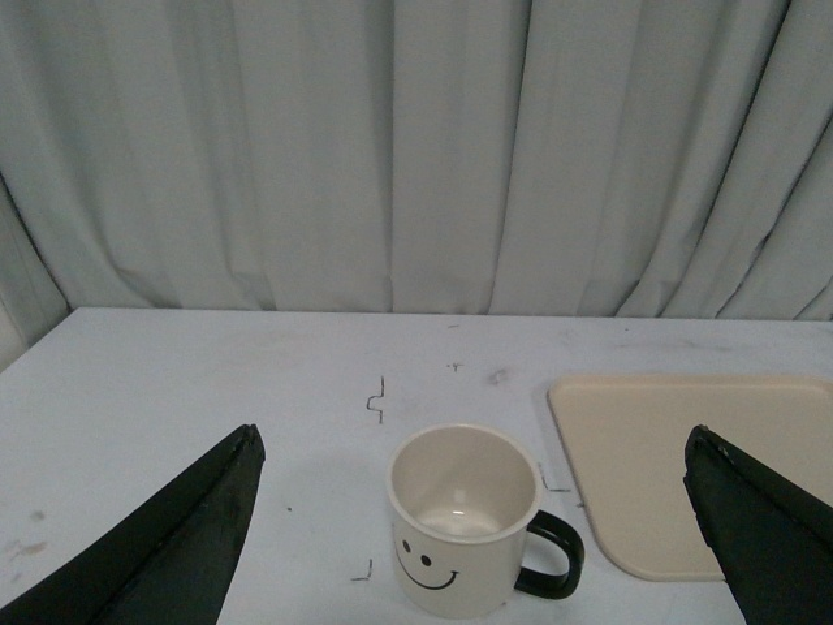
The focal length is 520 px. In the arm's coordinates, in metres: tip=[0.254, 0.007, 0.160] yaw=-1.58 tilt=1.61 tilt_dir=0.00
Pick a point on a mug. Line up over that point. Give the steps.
Mug: pixel (464, 485)
Where the gripper would land: below the image
Offset right in the image ≈ 0.034 m
Offset up in the image ≈ 0.199 m
Image right, in the arm's axes = (cos(yaw), sin(yaw)) = (cos(-1.58), sin(-1.58)) = (-0.009, -1.000)
Image up, in the arm's axes = (-sin(yaw), cos(yaw)) = (1.000, -0.009)
Move = offset right × image right + offset up × image up = 0.034 × (-0.009, -1.000) + 0.199 × (1.000, -0.009) = (0.199, -0.036) m
New position = tip + move = (0.254, 0.007) + (0.199, -0.036) = (0.453, -0.029) m
Distance to move = √(0.199² + (-0.036)²) = 0.202 m
Lined up already (within 0.02 m)? 0.202 ≥ 0.02, so no
